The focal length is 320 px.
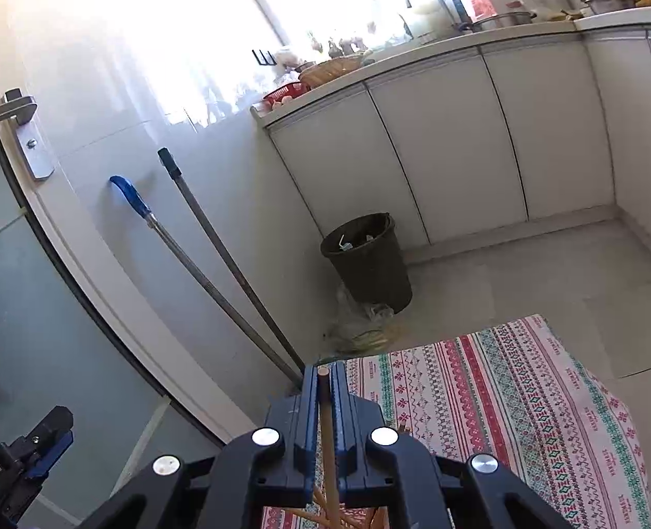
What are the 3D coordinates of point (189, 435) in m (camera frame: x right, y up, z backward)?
(-0.228, -0.278, -0.440)

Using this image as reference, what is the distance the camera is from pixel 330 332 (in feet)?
3.554

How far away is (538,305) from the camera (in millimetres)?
794

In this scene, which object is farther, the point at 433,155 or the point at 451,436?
the point at 433,155

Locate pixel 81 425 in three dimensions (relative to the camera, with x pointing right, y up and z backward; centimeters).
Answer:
(-32.6, -20.3, -29.0)

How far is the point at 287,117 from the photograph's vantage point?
1.060 m

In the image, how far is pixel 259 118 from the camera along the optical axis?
1.070m

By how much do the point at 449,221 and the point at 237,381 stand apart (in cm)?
89.4

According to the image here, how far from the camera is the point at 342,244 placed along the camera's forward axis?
1.125 m

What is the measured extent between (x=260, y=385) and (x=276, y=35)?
1.738m

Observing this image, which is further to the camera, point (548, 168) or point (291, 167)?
point (291, 167)

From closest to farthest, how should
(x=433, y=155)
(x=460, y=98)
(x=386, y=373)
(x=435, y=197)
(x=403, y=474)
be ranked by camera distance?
(x=403, y=474) < (x=386, y=373) < (x=460, y=98) < (x=433, y=155) < (x=435, y=197)

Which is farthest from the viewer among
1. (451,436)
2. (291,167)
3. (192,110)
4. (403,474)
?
(291,167)

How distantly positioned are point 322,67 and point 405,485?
4.057 feet

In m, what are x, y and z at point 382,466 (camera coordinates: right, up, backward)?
(0.015, -0.051, -0.068)

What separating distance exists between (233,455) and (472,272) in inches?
44.99

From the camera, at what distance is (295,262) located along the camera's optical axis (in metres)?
1.072

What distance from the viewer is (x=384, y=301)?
3.398 feet

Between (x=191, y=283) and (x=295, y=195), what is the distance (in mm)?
637

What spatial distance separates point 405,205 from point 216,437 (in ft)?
3.148

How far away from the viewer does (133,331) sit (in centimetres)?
40.5

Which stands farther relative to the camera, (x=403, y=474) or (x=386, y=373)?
(x=386, y=373)

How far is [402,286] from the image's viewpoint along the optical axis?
1.059m
